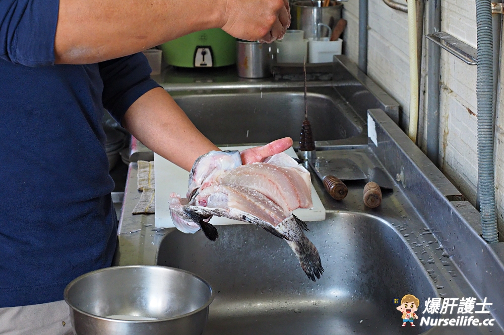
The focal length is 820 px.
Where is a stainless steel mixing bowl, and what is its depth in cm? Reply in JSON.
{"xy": [138, 301], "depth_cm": 143.7}
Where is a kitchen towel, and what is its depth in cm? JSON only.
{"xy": [145, 187], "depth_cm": 186.6}
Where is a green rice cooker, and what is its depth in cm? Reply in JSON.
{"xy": [201, 50], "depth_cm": 291.2}
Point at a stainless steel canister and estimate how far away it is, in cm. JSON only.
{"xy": [253, 59], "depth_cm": 273.9}
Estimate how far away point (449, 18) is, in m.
1.732
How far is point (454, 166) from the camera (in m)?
1.748
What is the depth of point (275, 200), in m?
1.324
